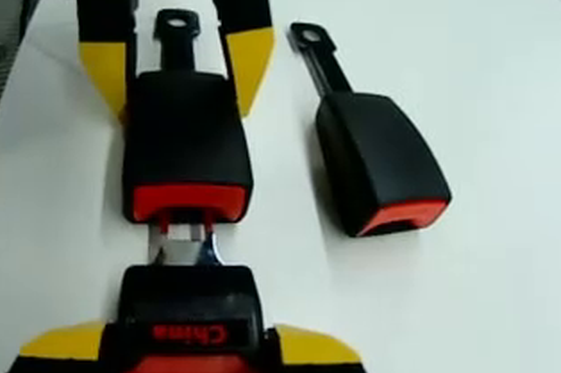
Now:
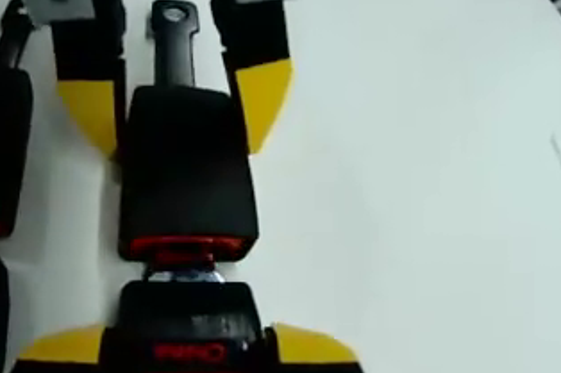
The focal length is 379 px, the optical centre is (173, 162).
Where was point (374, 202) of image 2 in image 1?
[487, 182]
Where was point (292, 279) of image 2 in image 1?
[452, 242]
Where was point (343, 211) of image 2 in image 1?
[471, 189]
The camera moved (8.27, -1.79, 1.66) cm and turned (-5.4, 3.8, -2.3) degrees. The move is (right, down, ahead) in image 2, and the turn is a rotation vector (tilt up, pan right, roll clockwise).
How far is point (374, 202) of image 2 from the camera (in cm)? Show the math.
Same point in image 1: (487, 182)
Lens distortion: too large to triangulate
Depth by eye ≈ 17.5 cm
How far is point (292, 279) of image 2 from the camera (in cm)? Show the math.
Same point in image 1: (452, 242)
Lens distortion: too large to triangulate
Depth by eye ≈ 15.2 cm
